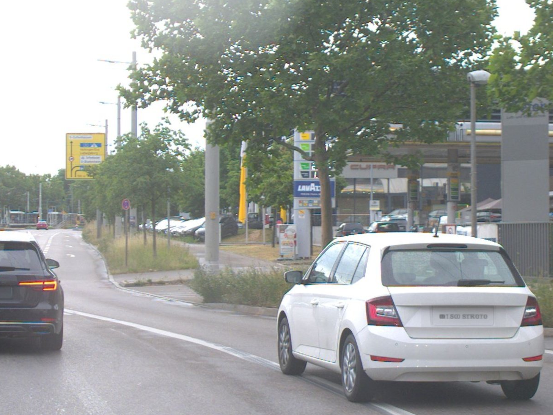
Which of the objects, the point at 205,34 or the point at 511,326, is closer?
the point at 511,326

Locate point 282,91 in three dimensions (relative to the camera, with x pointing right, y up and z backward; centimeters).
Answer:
(12, 228, -3119)

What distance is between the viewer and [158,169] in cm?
6159

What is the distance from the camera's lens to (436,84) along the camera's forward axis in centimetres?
2857

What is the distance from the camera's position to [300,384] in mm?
15145

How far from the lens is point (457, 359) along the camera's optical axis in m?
12.4

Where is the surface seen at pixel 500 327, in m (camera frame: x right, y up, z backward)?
(1.79, -0.95, -12.58)

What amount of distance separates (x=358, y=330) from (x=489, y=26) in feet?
51.6

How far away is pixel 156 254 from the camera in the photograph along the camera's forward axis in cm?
6516

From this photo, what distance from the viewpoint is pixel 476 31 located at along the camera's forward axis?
28145 millimetres

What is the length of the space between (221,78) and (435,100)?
566 centimetres

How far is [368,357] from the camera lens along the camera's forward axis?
1290 cm

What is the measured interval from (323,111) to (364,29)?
2.22 meters

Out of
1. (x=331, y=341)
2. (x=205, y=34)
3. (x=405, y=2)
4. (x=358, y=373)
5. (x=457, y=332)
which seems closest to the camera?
(x=457, y=332)

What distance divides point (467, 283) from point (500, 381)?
815 millimetres

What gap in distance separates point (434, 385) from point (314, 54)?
53.4 ft

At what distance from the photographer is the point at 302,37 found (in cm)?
2800

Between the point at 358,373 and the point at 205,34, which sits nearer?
the point at 358,373

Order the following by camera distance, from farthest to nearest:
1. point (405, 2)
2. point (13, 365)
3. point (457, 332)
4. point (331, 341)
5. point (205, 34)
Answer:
point (205, 34) → point (405, 2) → point (13, 365) → point (331, 341) → point (457, 332)

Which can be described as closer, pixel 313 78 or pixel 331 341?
pixel 331 341

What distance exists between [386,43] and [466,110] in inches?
78.8

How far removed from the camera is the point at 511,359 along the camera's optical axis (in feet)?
41.1

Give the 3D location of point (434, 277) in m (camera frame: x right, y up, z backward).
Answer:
(1.26, -0.55, -12.60)
